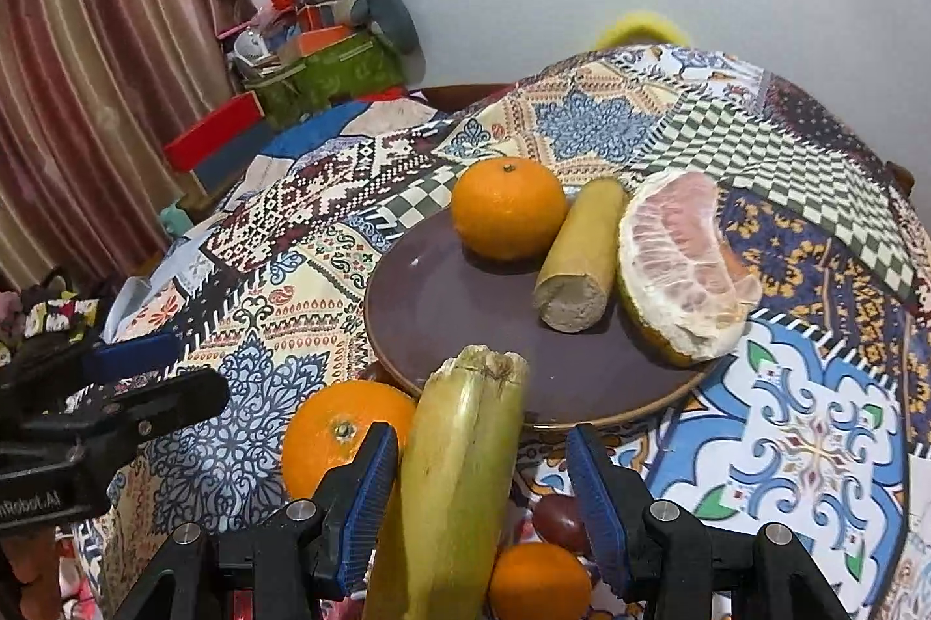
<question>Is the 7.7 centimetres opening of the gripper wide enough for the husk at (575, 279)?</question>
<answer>Yes.</answer>
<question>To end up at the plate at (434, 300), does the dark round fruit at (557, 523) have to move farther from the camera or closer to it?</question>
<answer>Farther.</answer>
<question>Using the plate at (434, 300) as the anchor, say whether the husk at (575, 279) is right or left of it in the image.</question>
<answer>Right.</answer>
